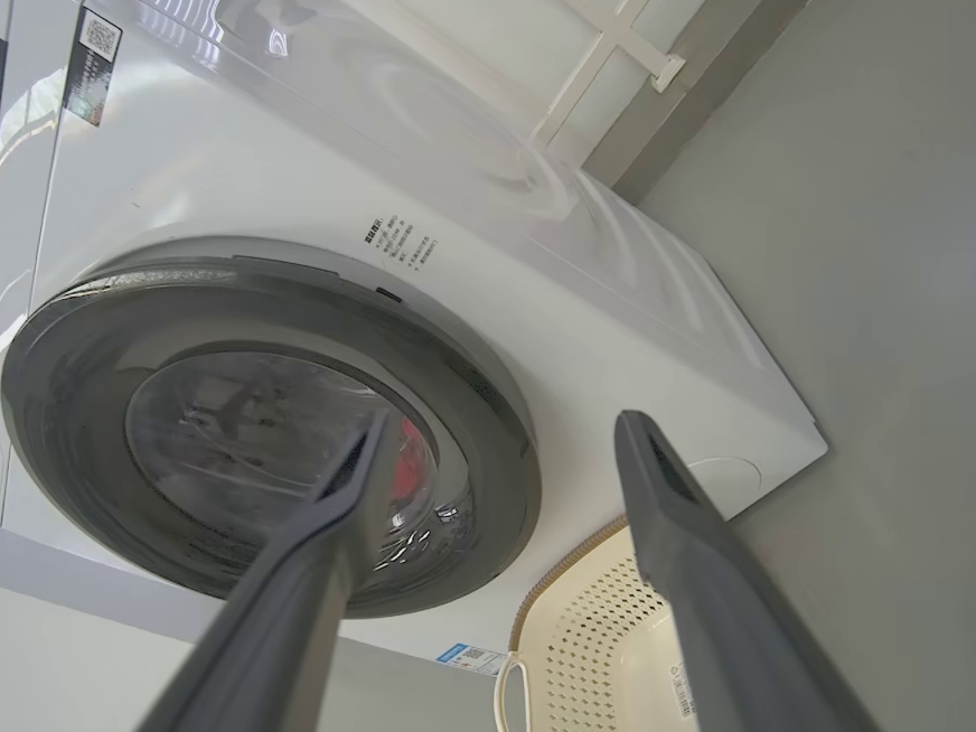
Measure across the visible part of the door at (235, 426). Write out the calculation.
True size: about 44.6 cm
Endpoints: (2, 391), (537, 473)
Size in the image = sqrt((537 - 2)^2 + (473 - 391)^2) = 541 px
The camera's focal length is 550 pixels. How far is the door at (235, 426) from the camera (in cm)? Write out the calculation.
Distance = focal length * true size / size in the image = 550 * 44.6 / 541 = 45.3 cm
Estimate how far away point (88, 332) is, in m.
0.404
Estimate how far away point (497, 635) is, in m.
0.755
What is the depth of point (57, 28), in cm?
31.8
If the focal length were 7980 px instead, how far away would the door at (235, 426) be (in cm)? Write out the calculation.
Distance = focal length * true size / size in the image = 7980 * 44.6 / 541 = 657.9 cm
